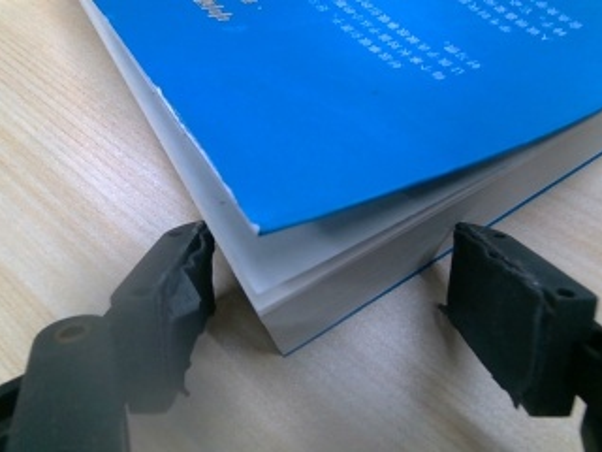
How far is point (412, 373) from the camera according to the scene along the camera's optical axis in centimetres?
10.3

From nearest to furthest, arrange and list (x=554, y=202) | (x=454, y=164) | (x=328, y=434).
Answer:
(x=454, y=164)
(x=328, y=434)
(x=554, y=202)

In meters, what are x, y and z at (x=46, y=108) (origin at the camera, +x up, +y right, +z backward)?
(0.040, -0.087, -0.136)

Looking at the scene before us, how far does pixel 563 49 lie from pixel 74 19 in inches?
6.56

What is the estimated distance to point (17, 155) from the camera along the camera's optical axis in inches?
5.03

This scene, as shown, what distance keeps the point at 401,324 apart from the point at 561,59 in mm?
78

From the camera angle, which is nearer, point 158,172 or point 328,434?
point 328,434

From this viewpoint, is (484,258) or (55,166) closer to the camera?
(484,258)

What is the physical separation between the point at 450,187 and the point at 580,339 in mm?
31

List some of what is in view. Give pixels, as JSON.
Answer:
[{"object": "book", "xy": [386, 93]}]

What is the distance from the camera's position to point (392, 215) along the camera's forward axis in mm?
68

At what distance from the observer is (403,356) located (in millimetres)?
105

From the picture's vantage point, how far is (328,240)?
0.216 ft

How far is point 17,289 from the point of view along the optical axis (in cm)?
10.9

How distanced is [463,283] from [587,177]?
76 mm

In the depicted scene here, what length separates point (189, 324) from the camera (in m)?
0.080

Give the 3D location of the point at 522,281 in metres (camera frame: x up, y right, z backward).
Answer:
(-0.009, 0.037, -0.069)

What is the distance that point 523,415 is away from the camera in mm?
100
